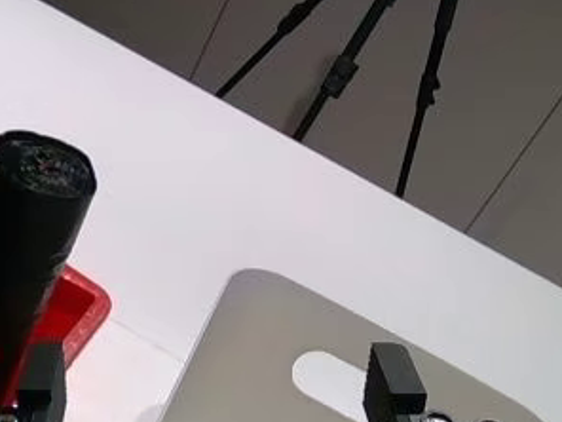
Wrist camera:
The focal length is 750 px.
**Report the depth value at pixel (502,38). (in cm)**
274.0 centimeters

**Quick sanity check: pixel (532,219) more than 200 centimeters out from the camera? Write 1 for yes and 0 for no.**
1

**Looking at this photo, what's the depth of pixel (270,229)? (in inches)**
30.5 inches

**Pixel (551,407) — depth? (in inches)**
30.7 inches

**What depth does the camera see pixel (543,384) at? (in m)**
0.810 meters

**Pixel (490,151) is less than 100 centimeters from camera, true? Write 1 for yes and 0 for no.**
0

